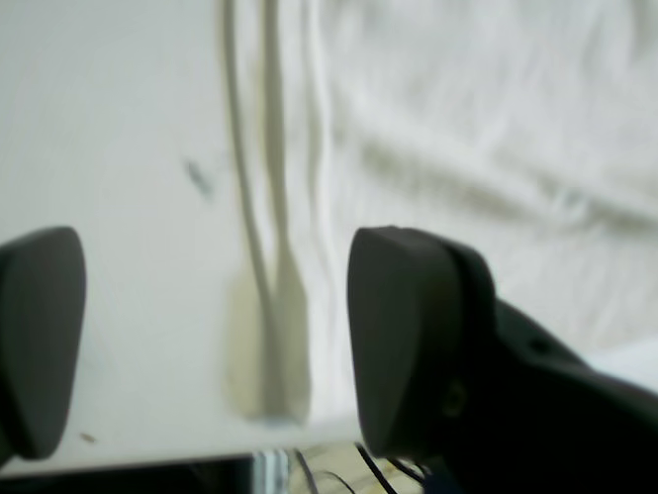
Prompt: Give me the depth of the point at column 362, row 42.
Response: 20.4 centimeters.

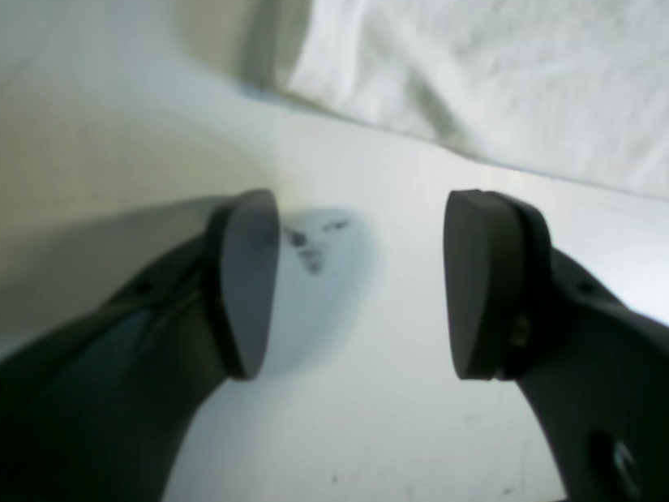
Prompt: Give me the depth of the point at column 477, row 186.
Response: 13.8 centimeters.

